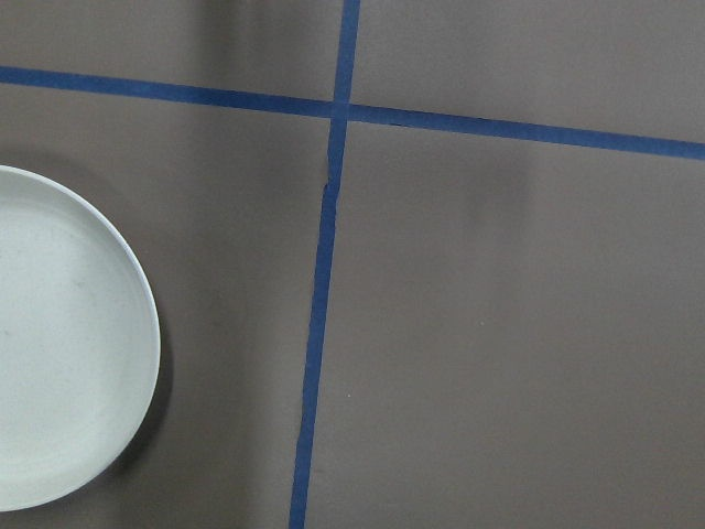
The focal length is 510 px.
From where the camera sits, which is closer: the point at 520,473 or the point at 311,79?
the point at 311,79

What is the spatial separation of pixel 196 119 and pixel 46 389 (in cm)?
19.2

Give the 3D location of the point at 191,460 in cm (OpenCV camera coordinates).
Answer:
(-10.3, 12.6, 32.4)

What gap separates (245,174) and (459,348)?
0.173 metres

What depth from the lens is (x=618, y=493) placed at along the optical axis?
0.334 m

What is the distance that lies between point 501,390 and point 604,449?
7.9 cm

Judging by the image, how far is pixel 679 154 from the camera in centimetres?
31.8

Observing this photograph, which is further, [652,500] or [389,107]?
[652,500]

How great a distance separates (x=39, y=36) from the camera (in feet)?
0.986

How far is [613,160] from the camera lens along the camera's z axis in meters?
0.317

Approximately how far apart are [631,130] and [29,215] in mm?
372

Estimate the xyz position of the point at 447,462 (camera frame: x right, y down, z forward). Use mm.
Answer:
(61, 129, 328)

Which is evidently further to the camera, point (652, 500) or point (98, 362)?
point (652, 500)

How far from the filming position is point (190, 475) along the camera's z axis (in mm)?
325

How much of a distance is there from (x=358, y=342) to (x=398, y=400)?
1.80 inches

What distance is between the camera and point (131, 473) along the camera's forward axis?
32.6cm

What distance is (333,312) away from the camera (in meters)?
0.319

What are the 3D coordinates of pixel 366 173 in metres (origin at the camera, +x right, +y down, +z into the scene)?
(0.008, -0.055, 0.313)

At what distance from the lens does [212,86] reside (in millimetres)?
306

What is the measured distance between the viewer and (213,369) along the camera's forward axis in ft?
1.051

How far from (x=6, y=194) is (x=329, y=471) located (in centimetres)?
25.9
